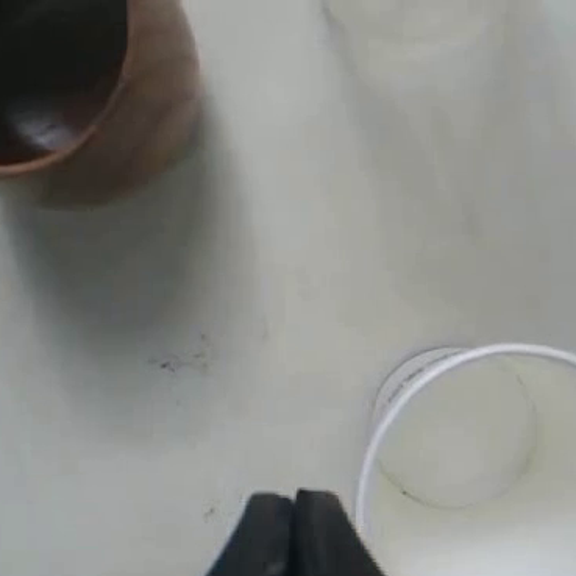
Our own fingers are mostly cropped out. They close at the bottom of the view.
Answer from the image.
is the brown wooden cup at pixel (22,86) left of the jaws
(Y/N)
Y
How far in front of the tool tip does the brown wooden cup at pixel (22,86) sit along the approach axis, ignoring sideways offset in inches?
~5.4 inches
In the wrist-mounted camera's picture, how far above or below the tool's aim does the brown wooden cup at pixel (22,86) appear in inches?
up: 2.4 inches
